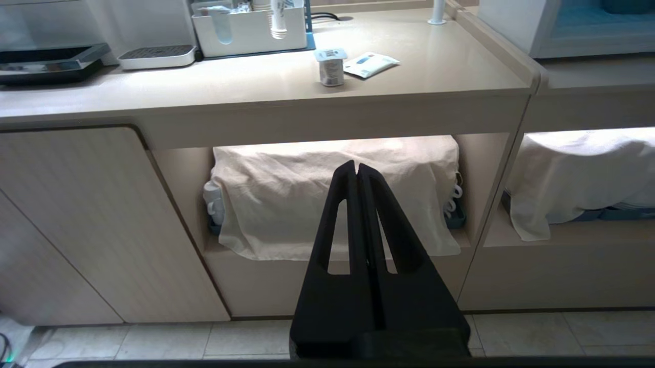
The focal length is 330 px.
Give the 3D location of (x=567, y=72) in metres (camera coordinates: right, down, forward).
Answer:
(0.497, -0.242, 0.687)

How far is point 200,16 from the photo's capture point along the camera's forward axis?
0.830 metres

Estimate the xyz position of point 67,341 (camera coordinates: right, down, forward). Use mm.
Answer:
(-983, 575, 1250)

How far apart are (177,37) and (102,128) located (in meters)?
0.347

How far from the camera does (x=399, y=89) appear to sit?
0.671m

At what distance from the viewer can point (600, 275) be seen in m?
1.066

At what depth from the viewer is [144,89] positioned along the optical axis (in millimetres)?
754

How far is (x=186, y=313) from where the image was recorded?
1.204 metres

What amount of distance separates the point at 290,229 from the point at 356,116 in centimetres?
46.4

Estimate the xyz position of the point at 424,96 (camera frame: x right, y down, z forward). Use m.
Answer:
(0.190, -0.183, 0.656)

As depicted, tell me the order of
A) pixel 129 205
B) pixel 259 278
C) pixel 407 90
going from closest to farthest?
1. pixel 407 90
2. pixel 129 205
3. pixel 259 278

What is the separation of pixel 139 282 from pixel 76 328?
47.6 cm

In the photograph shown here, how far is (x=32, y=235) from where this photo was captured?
0.927 metres

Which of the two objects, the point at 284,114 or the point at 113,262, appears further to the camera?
the point at 113,262

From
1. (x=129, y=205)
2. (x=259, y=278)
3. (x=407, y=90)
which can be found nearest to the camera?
(x=407, y=90)

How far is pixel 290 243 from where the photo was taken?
101.7cm

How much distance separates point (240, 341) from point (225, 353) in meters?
0.061

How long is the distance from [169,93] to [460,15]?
0.849 m

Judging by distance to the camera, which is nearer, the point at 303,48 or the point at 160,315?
the point at 303,48

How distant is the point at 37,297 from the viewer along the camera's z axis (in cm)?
114.7

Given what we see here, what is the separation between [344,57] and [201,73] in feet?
1.226

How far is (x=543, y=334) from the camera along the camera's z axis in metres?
1.160

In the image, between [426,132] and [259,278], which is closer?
[426,132]
